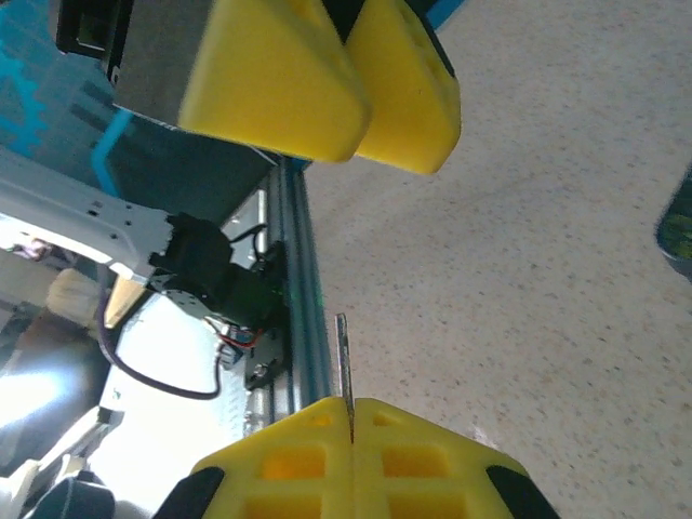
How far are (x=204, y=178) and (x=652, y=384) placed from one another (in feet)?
2.301

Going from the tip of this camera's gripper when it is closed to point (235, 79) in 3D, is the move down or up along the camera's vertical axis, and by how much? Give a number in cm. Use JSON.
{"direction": "up", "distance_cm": 7.1}

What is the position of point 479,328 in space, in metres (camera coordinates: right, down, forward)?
(0.091, 0.044, 0.292)

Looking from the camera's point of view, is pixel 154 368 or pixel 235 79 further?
pixel 154 368

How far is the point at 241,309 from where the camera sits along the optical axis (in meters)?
0.462

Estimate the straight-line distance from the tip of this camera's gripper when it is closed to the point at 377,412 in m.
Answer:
0.013

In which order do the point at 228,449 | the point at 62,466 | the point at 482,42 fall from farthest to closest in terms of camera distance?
the point at 62,466 > the point at 482,42 > the point at 228,449

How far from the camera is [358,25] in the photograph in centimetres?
13.4

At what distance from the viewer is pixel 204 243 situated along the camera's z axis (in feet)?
1.420

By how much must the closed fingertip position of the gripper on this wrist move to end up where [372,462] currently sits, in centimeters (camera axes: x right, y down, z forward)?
(0.2, -0.4, -2.8)

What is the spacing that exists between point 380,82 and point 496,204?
0.751 feet

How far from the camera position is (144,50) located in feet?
0.317

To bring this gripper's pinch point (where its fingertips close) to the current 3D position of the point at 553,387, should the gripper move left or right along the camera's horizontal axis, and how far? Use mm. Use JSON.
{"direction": "right", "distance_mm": 115}

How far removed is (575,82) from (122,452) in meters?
0.762

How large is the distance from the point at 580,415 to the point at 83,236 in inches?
15.89

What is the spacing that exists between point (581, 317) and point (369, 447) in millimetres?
221

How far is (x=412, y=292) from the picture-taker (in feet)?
1.168

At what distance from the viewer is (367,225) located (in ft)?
1.482

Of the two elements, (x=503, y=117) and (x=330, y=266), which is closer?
(x=503, y=117)

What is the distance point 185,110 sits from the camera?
8.8 cm

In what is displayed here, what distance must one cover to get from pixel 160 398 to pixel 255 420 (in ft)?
0.959

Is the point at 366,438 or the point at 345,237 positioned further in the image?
the point at 345,237

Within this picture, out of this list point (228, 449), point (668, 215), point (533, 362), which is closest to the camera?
point (228, 449)

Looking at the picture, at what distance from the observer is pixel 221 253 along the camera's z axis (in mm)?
441

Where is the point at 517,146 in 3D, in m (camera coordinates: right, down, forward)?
(0.139, -0.096, 0.345)

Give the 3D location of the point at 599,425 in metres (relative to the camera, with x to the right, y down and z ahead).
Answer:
(0.128, 0.082, 0.213)

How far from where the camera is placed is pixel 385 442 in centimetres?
7.0
